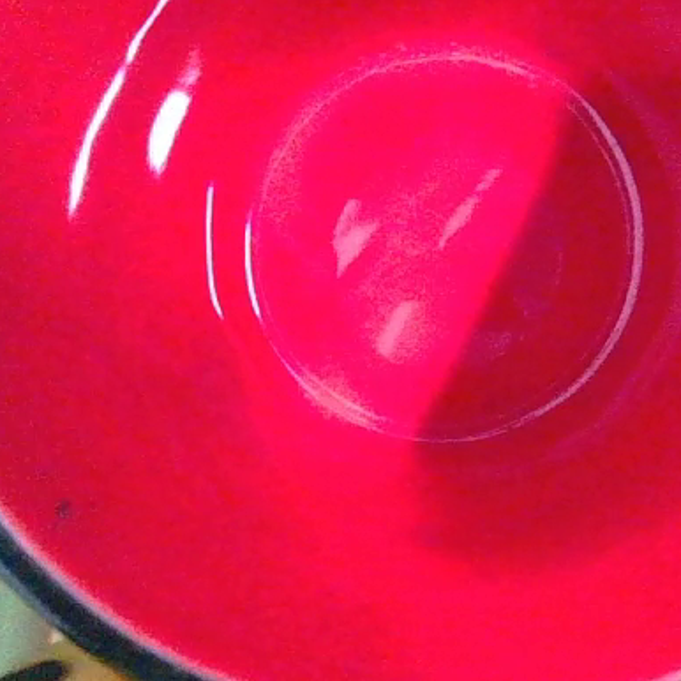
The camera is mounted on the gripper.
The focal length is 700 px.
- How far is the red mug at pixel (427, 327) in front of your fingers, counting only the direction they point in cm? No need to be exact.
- 5 cm.
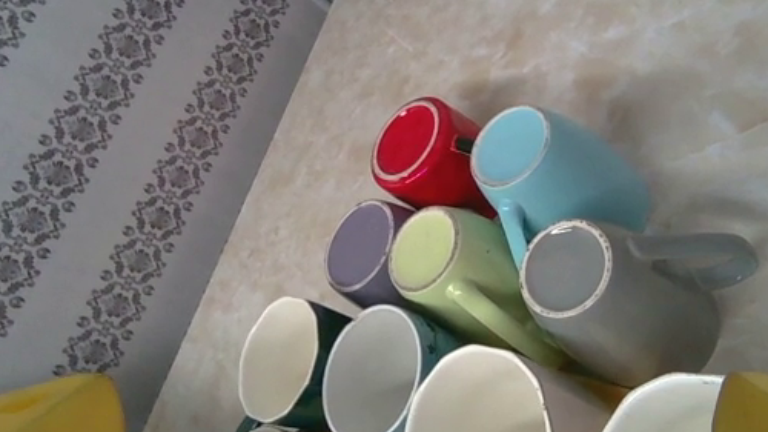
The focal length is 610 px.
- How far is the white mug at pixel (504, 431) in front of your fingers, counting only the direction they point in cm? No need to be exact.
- 16 cm.
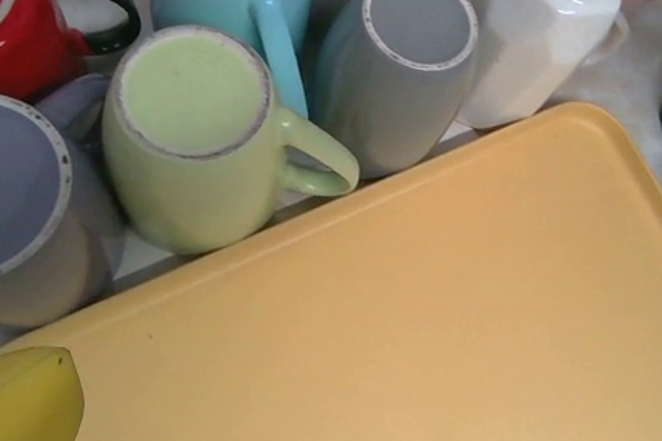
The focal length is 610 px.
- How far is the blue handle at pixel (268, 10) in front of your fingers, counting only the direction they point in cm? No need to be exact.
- 19 cm.
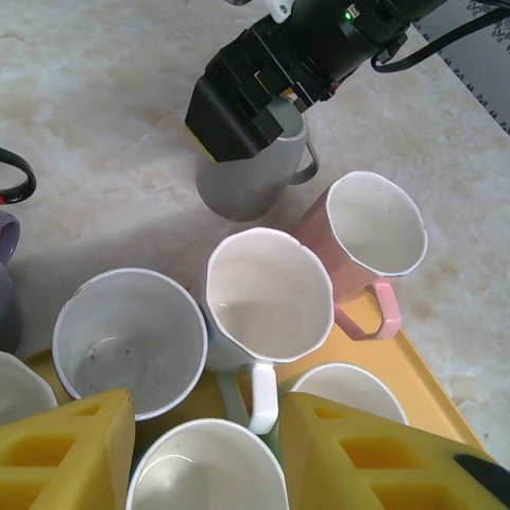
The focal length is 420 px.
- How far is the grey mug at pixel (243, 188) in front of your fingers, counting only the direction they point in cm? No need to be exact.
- 28 cm.
